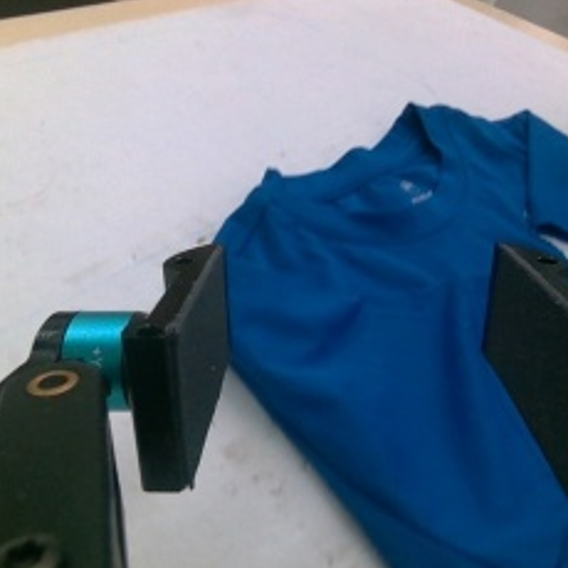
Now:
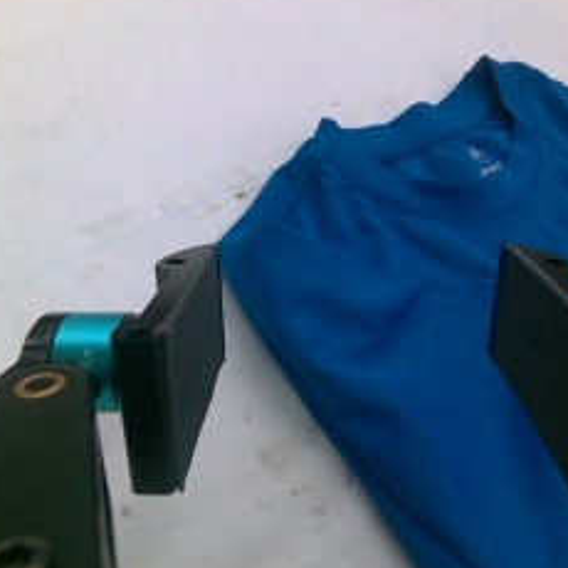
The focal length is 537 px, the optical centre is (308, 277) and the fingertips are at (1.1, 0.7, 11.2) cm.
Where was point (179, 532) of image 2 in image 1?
[156, 517]
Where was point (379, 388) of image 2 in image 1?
[322, 385]
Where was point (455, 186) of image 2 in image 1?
[389, 215]
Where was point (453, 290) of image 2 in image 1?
[390, 302]
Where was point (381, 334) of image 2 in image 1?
[326, 342]
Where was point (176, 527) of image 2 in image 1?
[155, 513]
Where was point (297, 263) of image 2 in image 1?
[251, 289]
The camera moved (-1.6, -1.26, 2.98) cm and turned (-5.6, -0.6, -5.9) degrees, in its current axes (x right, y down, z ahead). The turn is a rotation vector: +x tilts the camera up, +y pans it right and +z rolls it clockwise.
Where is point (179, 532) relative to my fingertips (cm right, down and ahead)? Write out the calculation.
In image 1: (156, 517)
Lens distortion: small
With the camera's turn undone = (156, 517) rotated by (5.6, 0.6, 5.9) degrees = (147, 440)
Disparity in y = 440 - 532 = -92 px
Pixels from centre = 440 - 277 = 163 px
Depth = (focal length × move down - pixels from centre × move ahead) / disparity = (537 × (-1.26) - 163 × 2.98) / (-92) = (-676.62 - 485.74) / (-92) = -1162.36 / (-92) = 12.6 cm
Right of the camera = (x - centre x) × depth / focal length = (179 - 308) × 12.6 / 537 = -3.0 cm
Down from the camera = (y - centre y) × depth / focal length = (532 - 277) × 12.6 / 537 = 6.0 cm
From the fingertips = (right, down, depth) - fingertips = (-3.0, 6.0, 12.6) - (1.1, 0.7, 11.2) = (-4.1, 5.3, 1.4) cm
Between the fingers? no
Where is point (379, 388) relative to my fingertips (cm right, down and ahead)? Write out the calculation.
In image 1: (322, 385)
Lens distortion: small
With the camera's turn undone = (322, 385) rotated by (5.6, 0.6, 5.9) degrees = (319, 333)
Disparity in x = 319 - 379 = -60 px
Pixels from centre = 319 - 308 = 11 px
Depth = (focal length × move right - pixels from centre × move ahead) / disparity = (537 × (-1.6) - 11 × 2.98) / (-60) = (-859.2 - 32.78) / (-60) = -891.98 / (-60) = 14.9 cm
Right of the camera = (x - centre x) × depth / focal length = (379 - 308) × 14.9 / 537 = 2.0 cm
Down from the camera = (y - centre y) × depth / focal length = (388 - 277) × 14.9 / 537 = 3.1 cm
From the fingertips = (right, down, depth) - fingertips = (2.0, 3.1, 14.9) - (1.1, 0.7, 11.2) = (0.9, 2.4, 3.7) cm
Between the fingers? no
